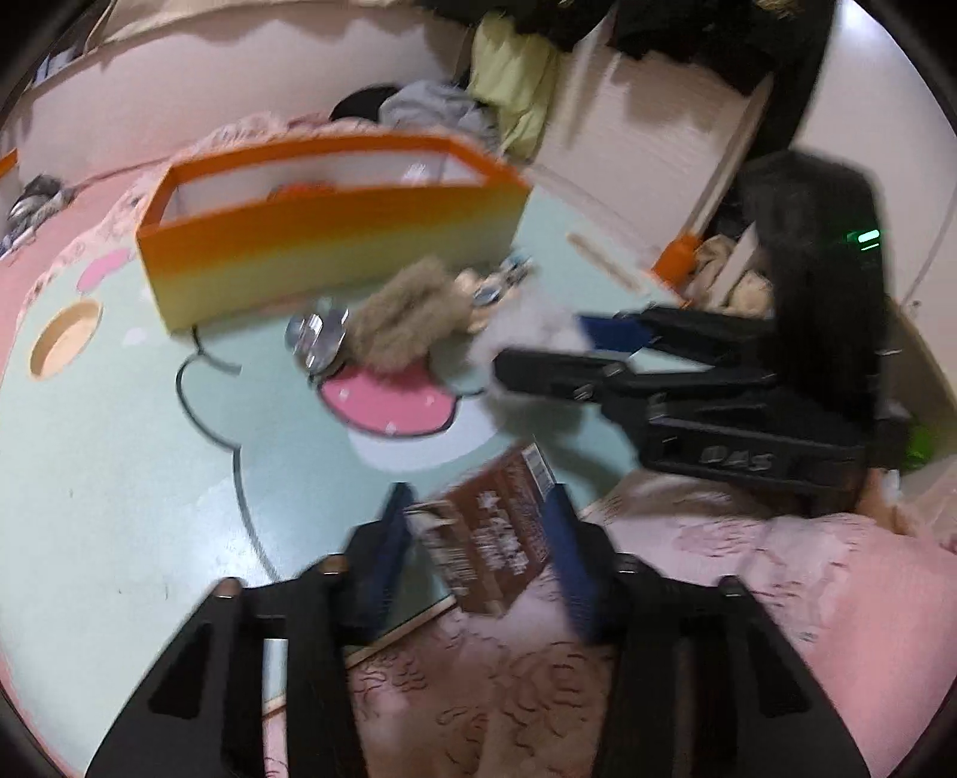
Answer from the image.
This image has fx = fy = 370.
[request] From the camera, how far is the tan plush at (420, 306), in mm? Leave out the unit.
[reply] 163
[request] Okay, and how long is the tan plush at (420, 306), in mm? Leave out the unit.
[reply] 61
